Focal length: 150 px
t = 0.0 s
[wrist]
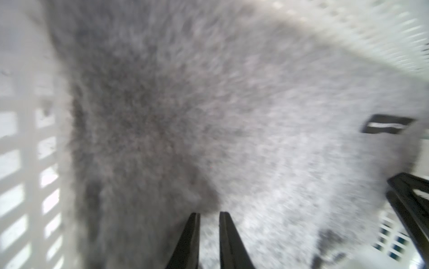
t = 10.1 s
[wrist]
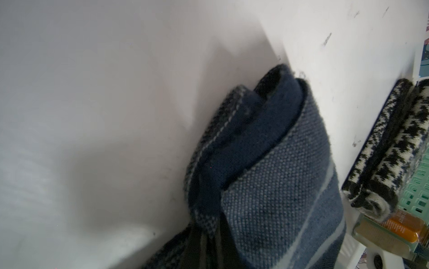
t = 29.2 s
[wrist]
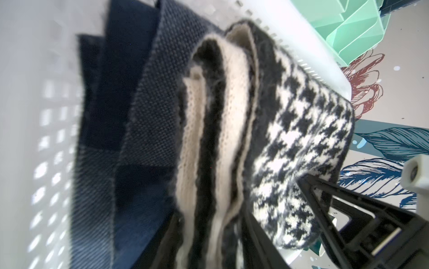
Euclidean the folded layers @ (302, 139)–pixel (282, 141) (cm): 2.8
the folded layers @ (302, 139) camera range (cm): 11.3
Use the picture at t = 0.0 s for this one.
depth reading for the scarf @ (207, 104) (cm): 8.1
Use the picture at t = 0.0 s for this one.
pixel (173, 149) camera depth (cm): 8.0
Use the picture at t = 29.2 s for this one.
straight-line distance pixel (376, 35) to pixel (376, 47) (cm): 11.9
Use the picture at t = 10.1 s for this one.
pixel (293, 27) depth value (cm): 10.0
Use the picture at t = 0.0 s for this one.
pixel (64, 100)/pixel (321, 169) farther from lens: pixel (321, 169)
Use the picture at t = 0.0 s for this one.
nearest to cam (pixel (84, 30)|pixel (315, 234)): pixel (84, 30)
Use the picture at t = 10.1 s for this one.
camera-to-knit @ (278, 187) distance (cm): 8.4
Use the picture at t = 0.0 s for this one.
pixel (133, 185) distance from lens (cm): 7.5
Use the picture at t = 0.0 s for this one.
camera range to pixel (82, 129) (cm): 6.4
